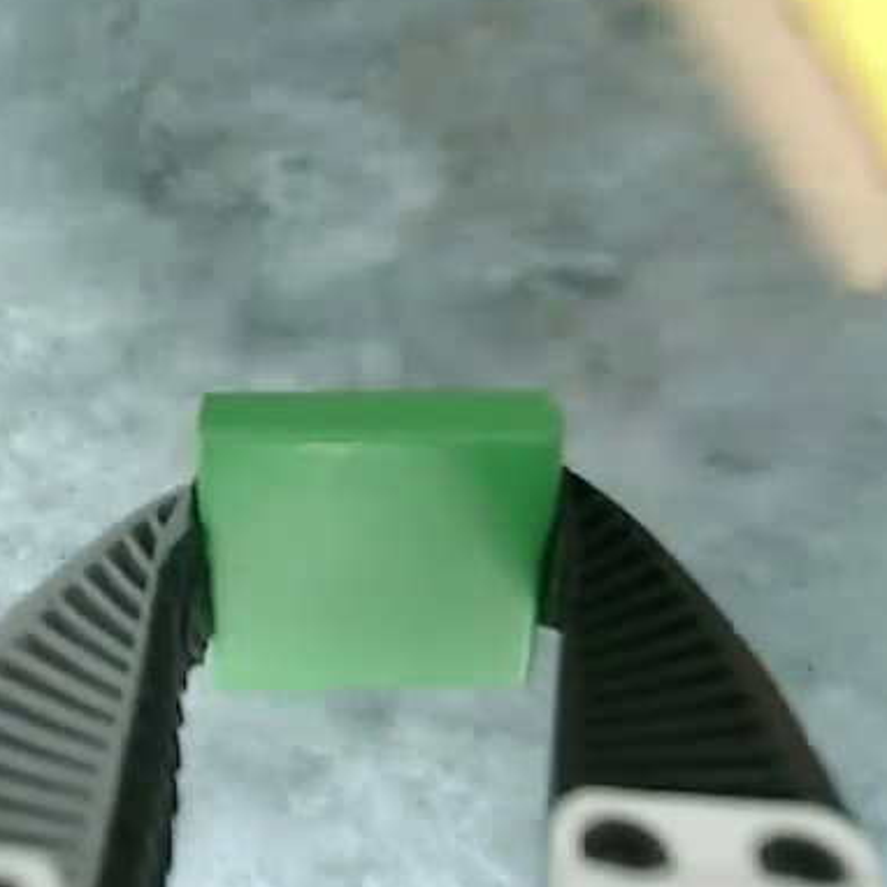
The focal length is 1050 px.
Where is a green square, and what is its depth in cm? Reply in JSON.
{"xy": [377, 621], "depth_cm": 12.2}
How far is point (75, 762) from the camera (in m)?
0.08
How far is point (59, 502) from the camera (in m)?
0.15
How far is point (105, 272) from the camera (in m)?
0.13
